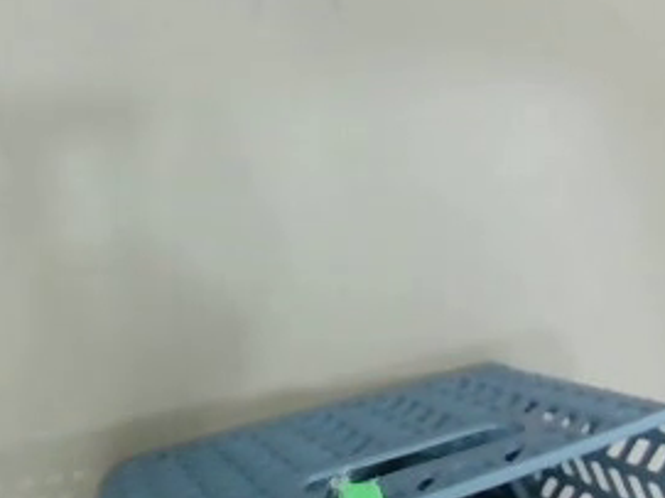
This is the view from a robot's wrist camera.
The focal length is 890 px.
I need to know: is the spot at <418, 28> nearer the camera than the spot at <276, 469> is? Reply YES or NO.
Answer:
NO
Say the depth of the spot at <234, 72>. [cm] Round it. Write numbers in words.
Answer:
thirty-five centimetres
Quick check: how far is the spot at <450, 72> from the spot at <646, 479> in cm? Round it. Write numbers in words.
Answer:
nineteen centimetres
Estimate the distance from the camera to the spot at <450, 72>. [cm] Round it. Write numbers in words.
Answer:
thirty-nine centimetres
Compute the depth of the spot at <646, 479> in camera coordinates. [cm] Round it. Write numbers in words.
Answer:
thirty-four centimetres
